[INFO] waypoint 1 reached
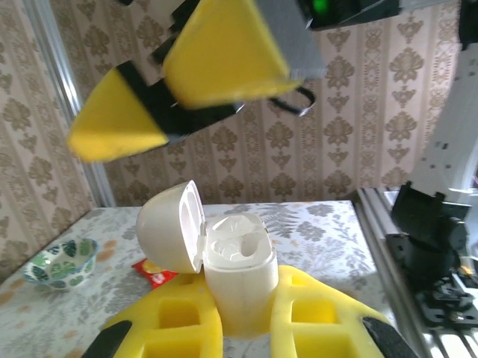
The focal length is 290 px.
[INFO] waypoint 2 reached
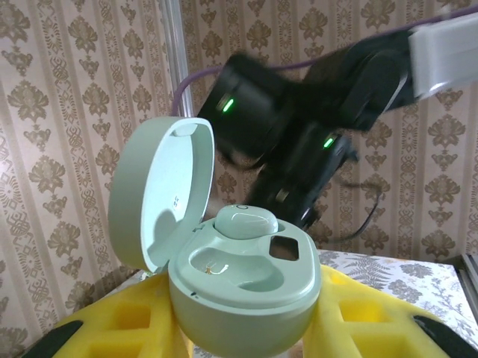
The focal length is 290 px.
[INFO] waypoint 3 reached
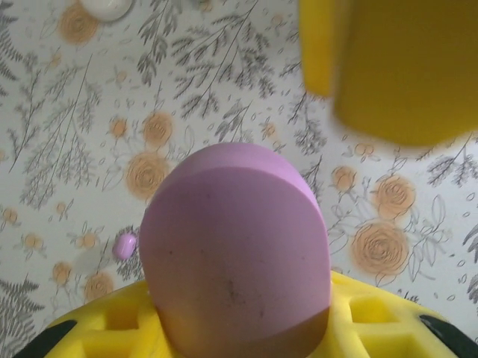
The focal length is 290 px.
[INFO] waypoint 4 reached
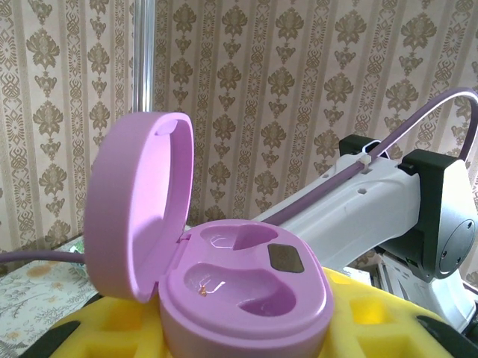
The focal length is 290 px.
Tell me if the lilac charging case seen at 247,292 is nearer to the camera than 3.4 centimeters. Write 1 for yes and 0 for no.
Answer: 0
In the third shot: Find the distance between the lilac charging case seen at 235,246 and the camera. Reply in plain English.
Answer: Maybe 5.4 centimeters.
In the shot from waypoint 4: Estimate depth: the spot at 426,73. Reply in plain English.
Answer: 63.7 centimeters or so.
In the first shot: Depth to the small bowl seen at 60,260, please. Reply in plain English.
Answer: About 56.6 centimeters from the camera.
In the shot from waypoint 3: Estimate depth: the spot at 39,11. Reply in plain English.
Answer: Around 29.5 centimeters.
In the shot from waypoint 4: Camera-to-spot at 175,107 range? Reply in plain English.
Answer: It's 84.1 centimeters away.
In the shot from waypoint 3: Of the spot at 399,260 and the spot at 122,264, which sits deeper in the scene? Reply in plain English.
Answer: The spot at 122,264, it's more distant.
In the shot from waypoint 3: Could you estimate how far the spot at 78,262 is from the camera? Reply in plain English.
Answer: Maybe 25.5 centimeters.
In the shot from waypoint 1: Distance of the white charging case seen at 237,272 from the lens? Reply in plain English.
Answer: It's 7.0 centimeters away.
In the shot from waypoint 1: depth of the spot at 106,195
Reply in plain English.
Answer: It's about 86.8 centimeters away.
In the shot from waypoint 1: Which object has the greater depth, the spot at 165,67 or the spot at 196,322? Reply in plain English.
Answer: The spot at 165,67, it's more distant.
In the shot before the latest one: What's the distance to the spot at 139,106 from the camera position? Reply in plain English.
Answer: 26.2 centimeters from the camera.
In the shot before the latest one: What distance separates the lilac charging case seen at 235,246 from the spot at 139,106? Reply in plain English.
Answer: I get 24.0 centimeters.
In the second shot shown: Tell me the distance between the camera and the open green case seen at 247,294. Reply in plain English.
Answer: Maybe 6.0 centimeters.
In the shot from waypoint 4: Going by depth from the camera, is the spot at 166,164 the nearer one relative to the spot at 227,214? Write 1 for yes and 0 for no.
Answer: 1
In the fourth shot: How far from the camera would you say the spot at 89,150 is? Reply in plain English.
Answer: The spot at 89,150 sits about 72.6 centimeters away.
